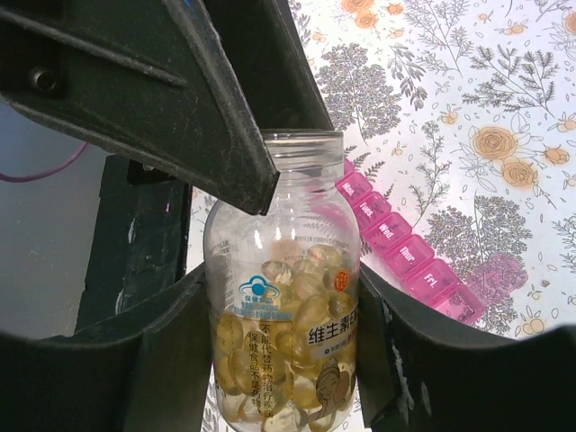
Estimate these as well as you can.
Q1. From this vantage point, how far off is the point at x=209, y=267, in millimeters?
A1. It's about 110 millimeters away.

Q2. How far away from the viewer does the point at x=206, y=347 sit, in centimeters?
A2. The camera is 11.6 centimeters from the point at x=206, y=347.

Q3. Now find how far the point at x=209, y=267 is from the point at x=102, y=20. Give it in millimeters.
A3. The distance is about 71 millimeters.

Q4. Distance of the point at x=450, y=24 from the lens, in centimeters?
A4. Roughly 42.7 centimeters.

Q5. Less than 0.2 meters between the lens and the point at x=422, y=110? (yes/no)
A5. no

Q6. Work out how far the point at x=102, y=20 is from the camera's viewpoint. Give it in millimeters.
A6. Roughly 85 millimeters.

